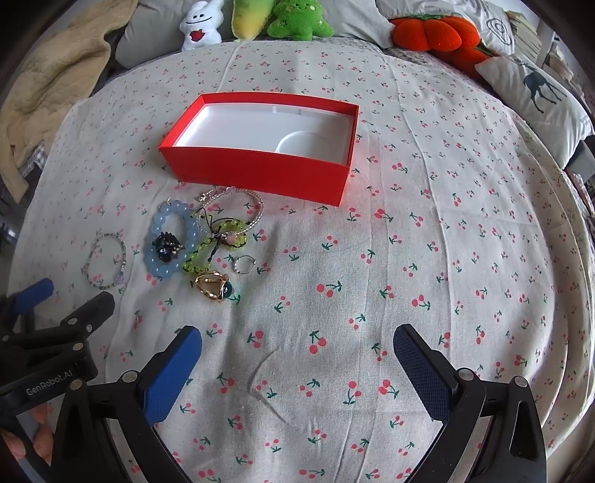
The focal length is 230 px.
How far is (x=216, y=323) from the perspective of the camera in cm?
16.6

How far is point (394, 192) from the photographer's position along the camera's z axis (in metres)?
0.214

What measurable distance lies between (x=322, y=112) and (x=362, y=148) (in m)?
0.066

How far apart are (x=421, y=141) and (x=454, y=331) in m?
0.243

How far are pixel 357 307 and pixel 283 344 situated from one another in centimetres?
6.2

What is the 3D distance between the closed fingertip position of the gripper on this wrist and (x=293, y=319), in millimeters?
40

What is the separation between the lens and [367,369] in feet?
0.490

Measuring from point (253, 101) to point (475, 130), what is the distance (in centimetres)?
38.1

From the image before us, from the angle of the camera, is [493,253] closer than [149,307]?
No

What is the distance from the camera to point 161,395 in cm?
6.1

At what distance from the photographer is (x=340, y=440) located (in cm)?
12.4

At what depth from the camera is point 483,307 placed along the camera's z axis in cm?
16.7

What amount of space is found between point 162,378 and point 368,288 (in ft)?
0.501

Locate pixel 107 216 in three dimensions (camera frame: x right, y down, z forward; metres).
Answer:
(-0.222, -0.052, 0.193)

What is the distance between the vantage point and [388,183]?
219 millimetres

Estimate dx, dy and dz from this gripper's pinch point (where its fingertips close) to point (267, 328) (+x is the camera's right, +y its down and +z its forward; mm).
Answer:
(-24, 14, 36)

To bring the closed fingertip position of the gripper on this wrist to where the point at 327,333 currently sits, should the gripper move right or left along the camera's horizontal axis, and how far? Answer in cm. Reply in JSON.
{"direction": "right", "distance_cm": 2.0}

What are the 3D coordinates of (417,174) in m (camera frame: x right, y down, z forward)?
(0.135, -0.100, 0.223)

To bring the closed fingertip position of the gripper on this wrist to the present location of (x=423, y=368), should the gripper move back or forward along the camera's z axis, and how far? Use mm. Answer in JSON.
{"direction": "back", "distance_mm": 56}

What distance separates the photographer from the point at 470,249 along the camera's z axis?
0.622 ft

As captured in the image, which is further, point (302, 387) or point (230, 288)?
point (230, 288)

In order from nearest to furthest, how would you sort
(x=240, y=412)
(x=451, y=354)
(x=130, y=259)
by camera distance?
(x=240, y=412)
(x=451, y=354)
(x=130, y=259)

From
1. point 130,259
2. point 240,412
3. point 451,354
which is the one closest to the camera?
point 240,412

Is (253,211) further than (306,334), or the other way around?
(253,211)

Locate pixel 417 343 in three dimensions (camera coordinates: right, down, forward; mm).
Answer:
(50, 34, 82)

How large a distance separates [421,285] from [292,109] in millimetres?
211

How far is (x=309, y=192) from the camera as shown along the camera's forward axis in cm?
19.7
